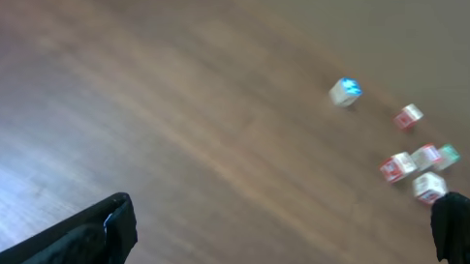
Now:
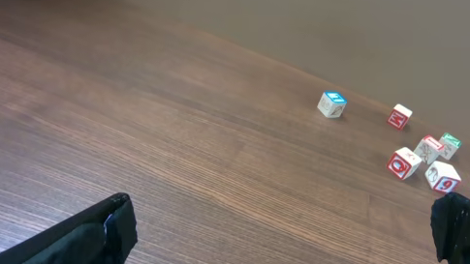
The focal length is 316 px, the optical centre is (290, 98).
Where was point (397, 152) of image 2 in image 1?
[395, 156]
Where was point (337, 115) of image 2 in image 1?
[347, 104]
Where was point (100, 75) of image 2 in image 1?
[129, 19]
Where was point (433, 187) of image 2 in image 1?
[417, 196]
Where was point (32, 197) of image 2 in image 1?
[55, 138]
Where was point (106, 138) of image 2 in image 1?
[126, 89]
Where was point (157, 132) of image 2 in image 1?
[174, 92]
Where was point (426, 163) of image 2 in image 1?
[419, 171]
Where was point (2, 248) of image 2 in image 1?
[28, 182]
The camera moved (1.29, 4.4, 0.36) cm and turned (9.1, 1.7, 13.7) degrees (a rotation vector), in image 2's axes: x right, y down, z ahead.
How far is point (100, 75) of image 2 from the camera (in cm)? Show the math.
Same point in image 1: (129, 19)
Lens distortion: small
Corrected for the turn = (129, 19) rotated by (-9.1, -1.7, -13.7) degrees = (112, 110)
Disparity in y = 110 - 75 = 35 px
Pixels from centre = 110 - 98 = 12 px
Depth = (focal length * move down - pixels from centre * move ahead) / disparity = (316 * 4.4 - 12 * 0.36) / 35 = (1390.4 - 4.32) / 35 = 1386.08 / 35 = 39.6 cm
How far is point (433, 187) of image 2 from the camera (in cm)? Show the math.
Same point in image 1: (417, 196)
Lens distortion: small
Corrected for the turn = (417, 196) rotated by (-9.1, -1.7, -13.7) degrees = (440, 218)
Disparity in y = 218 - 187 = 31 px
Pixels from centre = 218 - 98 = 120 px
Depth = (focal length * move down - pixels from centre * move ahead) / disparity = (316 * 4.4 - 120 * 0.36) / 31 = (1390.4 - 43.2) / 31 = 1347.2 / 31 = 43.5 cm
